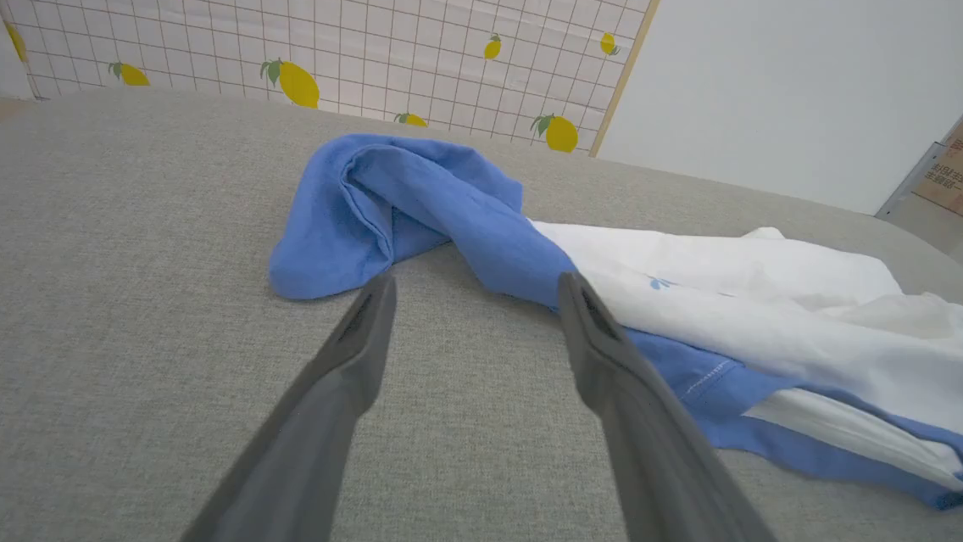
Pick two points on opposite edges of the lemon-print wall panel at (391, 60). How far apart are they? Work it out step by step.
True span: about 125.8 cm
Edges: (26, 60), (627, 60)
Span in the image = 627 - 26 = 601 px
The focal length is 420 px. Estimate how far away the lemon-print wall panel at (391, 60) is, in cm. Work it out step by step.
Depth = focal length * true span / span in the image = 420 * 125.8 / 601 = 87.9 cm
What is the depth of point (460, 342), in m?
0.215
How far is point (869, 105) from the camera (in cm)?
114.0
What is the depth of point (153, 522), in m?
0.139
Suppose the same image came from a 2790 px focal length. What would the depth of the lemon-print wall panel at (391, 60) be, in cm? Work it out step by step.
Depth = focal length * true span / span in the image = 2790 * 125.8 / 601 = 584.0 cm
